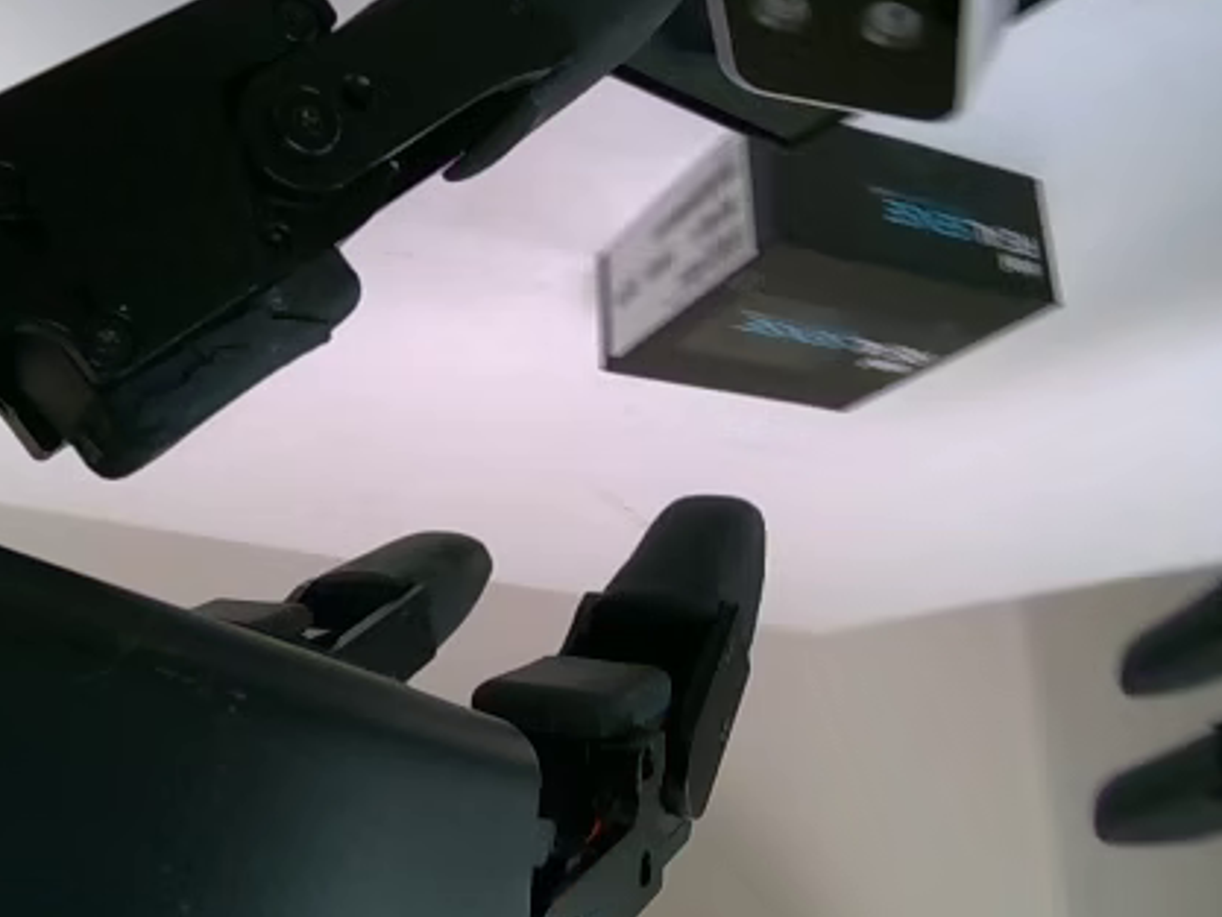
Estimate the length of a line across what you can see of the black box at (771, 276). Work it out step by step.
Real size ≈ 12.4 cm
Opposite edges: (602, 294), (1048, 247)
Size in pixels = √((1048 − 602)² + (294 − 247)²) = 448 px
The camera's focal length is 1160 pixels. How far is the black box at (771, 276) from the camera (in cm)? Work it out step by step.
Distance from the camera = focal length × real size ÷ size in pixels = 1160 × 12.4 ÷ 448 = 32.1 cm
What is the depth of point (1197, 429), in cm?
49.5
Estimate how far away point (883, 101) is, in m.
0.188
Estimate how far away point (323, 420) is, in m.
0.509
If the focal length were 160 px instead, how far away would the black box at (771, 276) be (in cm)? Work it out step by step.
Distance from the camera = focal length × real size ÷ size in pixels = 160 × 12.4 ÷ 448 = 4.4 cm
